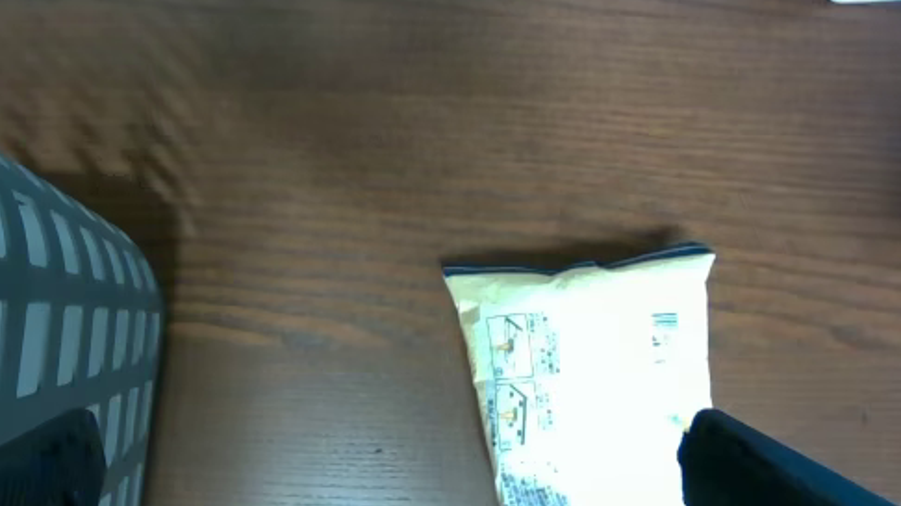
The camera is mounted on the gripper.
How long is a straight line from the fingertips to the packet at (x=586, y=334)? A rough figure will do.

Looks like 215 mm.

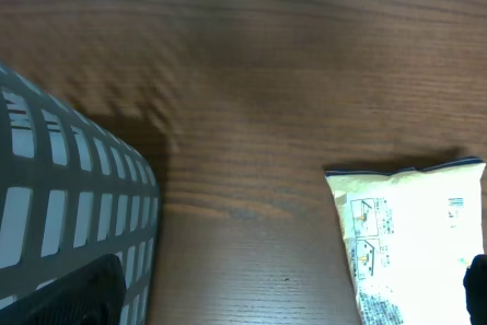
How long is a straight line from the fingertips to the packet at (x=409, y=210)? A rough figure will do.

Looks like 215 mm.

